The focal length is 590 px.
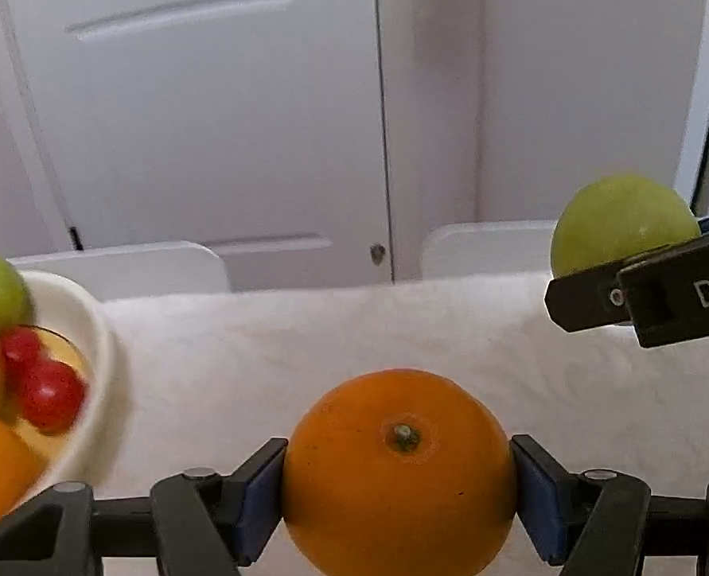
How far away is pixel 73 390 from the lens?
0.251 m

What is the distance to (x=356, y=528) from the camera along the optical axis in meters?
0.113

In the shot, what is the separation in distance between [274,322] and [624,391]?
177mm

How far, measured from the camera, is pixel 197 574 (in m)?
0.070

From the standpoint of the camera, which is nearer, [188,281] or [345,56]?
[188,281]

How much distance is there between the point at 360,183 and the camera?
4.146 feet

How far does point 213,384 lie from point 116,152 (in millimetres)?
1100

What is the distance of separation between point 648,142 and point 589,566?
40.2 cm

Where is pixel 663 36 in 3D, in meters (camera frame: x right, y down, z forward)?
(0.206, -0.175, 0.339)

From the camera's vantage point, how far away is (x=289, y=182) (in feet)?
4.151

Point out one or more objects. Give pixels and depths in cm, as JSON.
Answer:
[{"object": "tablecloth", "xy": [267, 352], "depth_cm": 29.1}, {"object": "orange", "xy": [399, 484], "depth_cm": 11.4}]

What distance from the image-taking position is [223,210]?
4.306 ft

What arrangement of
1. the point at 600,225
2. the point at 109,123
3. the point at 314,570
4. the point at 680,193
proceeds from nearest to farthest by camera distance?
the point at 600,225
the point at 314,570
the point at 680,193
the point at 109,123

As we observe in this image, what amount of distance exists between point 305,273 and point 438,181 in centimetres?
38.9

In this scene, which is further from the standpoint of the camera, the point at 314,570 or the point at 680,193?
the point at 680,193

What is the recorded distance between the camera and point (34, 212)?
1256 mm

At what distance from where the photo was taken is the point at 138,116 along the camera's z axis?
1164 millimetres

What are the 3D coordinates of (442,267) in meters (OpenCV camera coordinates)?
(0.046, -0.011, 0.311)
